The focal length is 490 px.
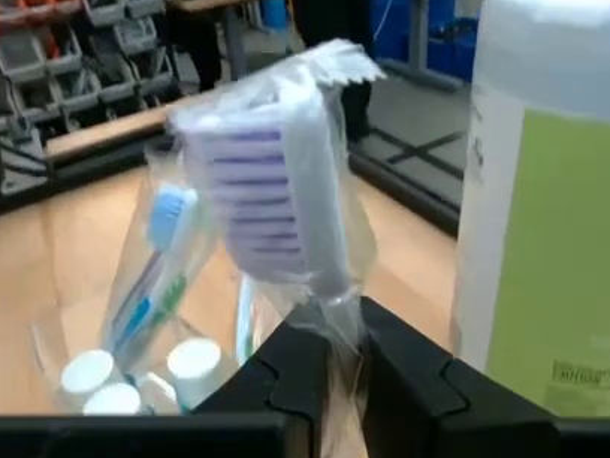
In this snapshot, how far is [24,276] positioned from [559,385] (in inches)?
16.37

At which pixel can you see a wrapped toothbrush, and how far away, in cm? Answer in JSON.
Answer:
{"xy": [263, 186], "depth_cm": 8.7}

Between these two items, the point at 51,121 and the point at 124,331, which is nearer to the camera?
the point at 124,331

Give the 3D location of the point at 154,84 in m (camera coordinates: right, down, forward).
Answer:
(-0.652, -0.624, 2.067)

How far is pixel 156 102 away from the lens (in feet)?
6.937

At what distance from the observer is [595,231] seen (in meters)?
0.161

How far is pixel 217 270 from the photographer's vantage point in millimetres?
395

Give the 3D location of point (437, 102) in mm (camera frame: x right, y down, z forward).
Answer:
(732, -702, 2715)

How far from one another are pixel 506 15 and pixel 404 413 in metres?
0.140

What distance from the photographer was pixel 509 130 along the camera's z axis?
16.8 centimetres

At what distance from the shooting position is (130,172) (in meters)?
0.560

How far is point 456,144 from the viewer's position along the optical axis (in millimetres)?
2292

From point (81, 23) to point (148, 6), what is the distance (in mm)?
277

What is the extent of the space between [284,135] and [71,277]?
38.7 centimetres

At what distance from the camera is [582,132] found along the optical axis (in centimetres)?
14.7

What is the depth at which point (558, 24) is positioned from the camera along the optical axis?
0.140 meters

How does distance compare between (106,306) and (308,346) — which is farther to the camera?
(106,306)
